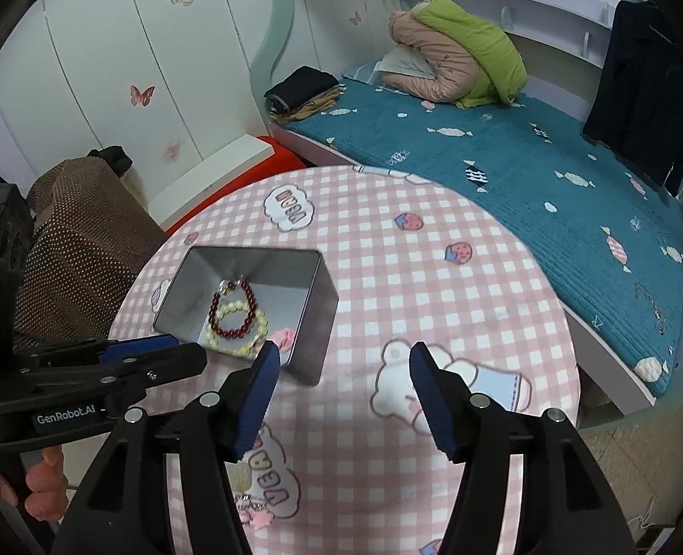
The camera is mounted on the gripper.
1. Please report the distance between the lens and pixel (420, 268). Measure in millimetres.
261 millimetres
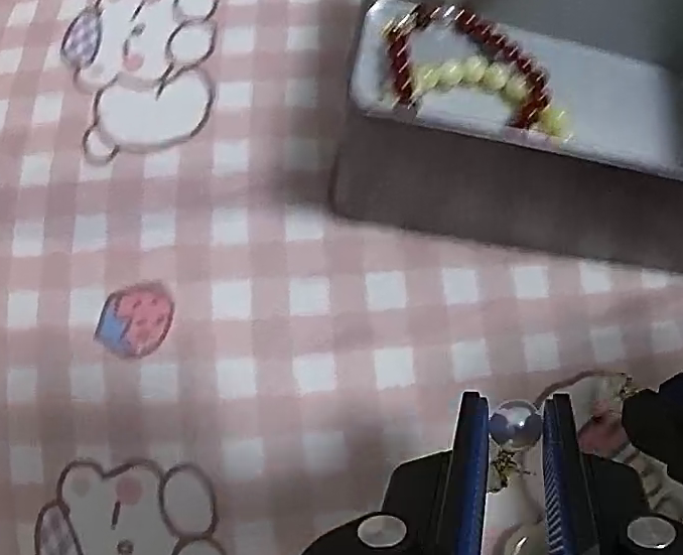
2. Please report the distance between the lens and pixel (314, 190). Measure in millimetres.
201 millimetres
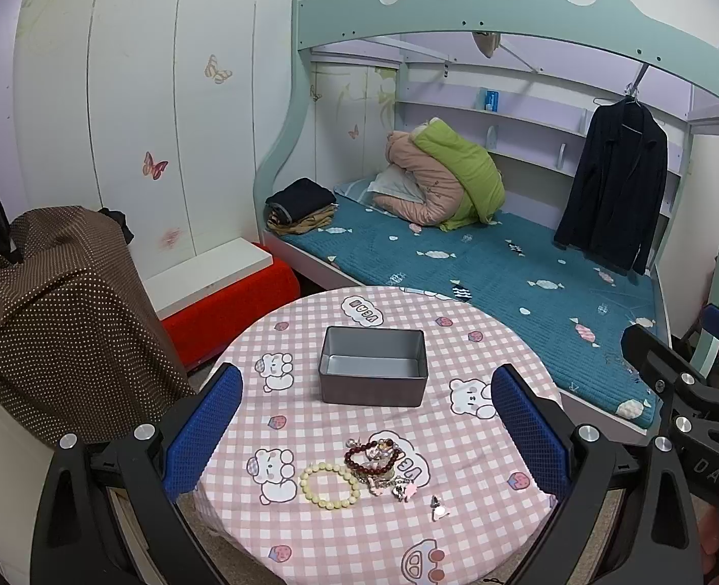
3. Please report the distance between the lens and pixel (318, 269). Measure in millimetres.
1361 millimetres
